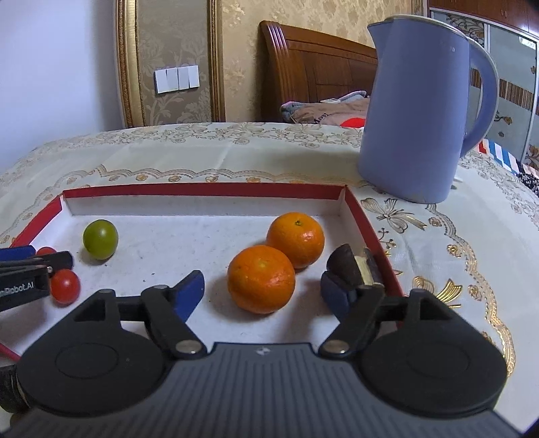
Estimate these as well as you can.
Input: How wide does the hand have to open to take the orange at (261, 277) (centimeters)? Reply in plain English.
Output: Best guess: 4.1 cm.
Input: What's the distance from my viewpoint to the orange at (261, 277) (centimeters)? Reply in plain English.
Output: About 14.0 cm.
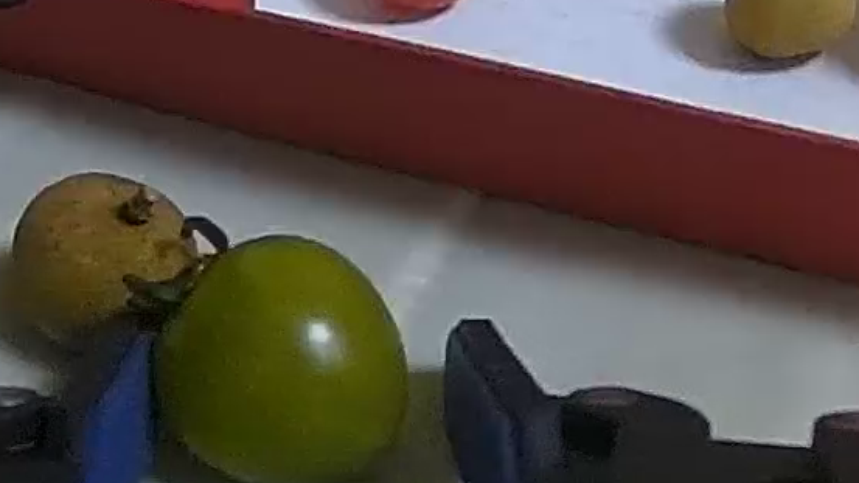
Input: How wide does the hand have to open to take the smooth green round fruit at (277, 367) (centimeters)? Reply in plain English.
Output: Best guess: 3.1 cm.
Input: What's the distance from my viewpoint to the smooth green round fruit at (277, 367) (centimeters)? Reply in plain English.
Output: About 12.9 cm.
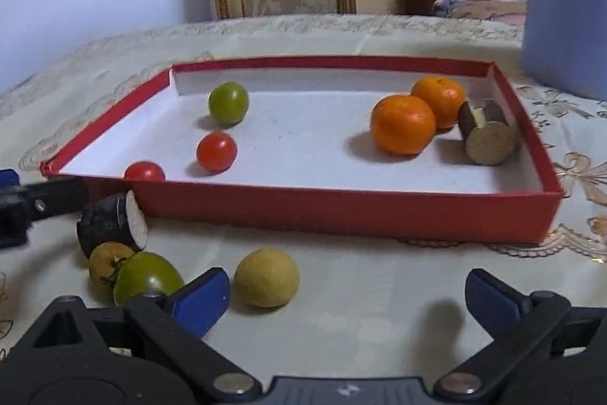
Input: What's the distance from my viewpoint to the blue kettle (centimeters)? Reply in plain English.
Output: About 31.8 cm.
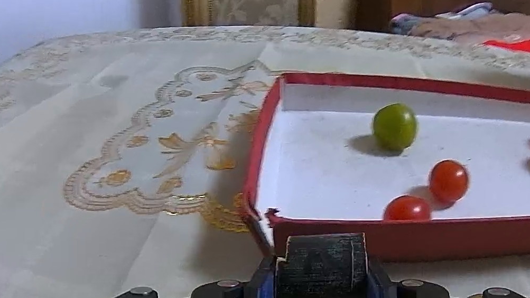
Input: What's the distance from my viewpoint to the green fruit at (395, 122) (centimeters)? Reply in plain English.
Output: About 28.2 cm.
